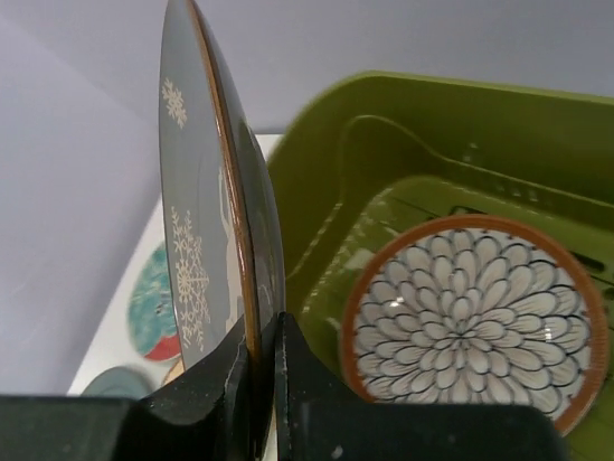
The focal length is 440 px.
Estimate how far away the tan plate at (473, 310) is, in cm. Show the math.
Real size ≈ 19.9 cm
Edges: (351, 295), (608, 338)
Apparent size = √((608 - 351)² + (338 - 295)²) = 261 px
Distance from the camera = focal length · real size / apparent size = 440 · 19.9 / 261 = 33.5 cm
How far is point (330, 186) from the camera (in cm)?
45.6
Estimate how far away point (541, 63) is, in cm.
37.5
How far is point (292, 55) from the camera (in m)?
0.506
